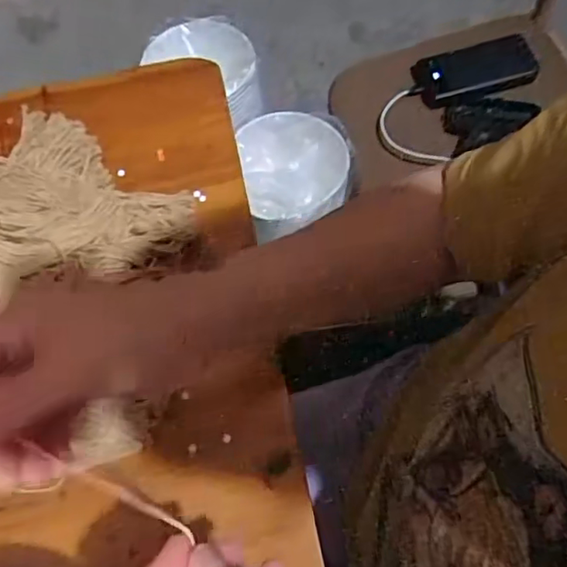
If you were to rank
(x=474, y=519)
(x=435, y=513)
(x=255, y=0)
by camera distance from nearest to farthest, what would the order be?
(x=474, y=519) → (x=435, y=513) → (x=255, y=0)

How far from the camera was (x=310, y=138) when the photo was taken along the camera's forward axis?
0.786m

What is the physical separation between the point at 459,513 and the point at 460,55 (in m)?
0.657

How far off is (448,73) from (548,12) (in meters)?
0.141

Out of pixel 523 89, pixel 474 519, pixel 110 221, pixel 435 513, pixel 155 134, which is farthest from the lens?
pixel 523 89

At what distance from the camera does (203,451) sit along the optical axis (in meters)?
0.371

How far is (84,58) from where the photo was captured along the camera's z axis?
1370 millimetres

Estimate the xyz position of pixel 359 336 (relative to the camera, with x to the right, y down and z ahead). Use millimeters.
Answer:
(48, 34, 370)

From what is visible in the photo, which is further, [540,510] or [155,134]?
[155,134]

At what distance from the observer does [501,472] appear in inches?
11.52

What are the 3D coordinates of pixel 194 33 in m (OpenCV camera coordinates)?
(-0.129, -0.360, 0.840)

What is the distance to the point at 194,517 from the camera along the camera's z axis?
35.2 cm

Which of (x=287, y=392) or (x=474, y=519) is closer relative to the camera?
(x=474, y=519)

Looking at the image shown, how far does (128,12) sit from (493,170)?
1218 mm

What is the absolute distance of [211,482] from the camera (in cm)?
36.1

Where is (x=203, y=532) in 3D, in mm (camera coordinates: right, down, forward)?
(-48, 148, 347)

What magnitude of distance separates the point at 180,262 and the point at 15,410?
0.158 metres

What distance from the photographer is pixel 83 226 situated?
391 mm

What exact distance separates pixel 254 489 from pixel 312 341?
0.098 m

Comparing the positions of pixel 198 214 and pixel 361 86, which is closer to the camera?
pixel 198 214

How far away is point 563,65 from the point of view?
761 mm

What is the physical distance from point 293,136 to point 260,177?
0.084m

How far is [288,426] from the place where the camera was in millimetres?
372
